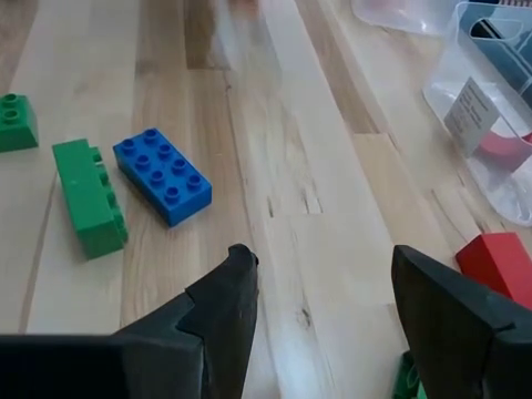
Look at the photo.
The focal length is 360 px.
**Question:** To bring the red block at (505, 272) to the green block at (90, 198), is the motion to the right or to the left in the image?
**Answer:** left

**Question:** When the green block at (90, 198) is moved to the red block at (505, 272), is the motion up or down in the image?
**Answer:** down

**Question:** Would a 8 centimeters gap between the fingers be too small for the blue block at (161, 175)? Answer yes or no.
**Answer:** No.

**Question:** right or left: where does the red block at (505, 272) have to go to get to the blue block at (161, 175)?
**Answer:** left

**Question:** From the red block at (505, 272), is the blue block at (161, 175) down or up in the frame?
**Answer:** up

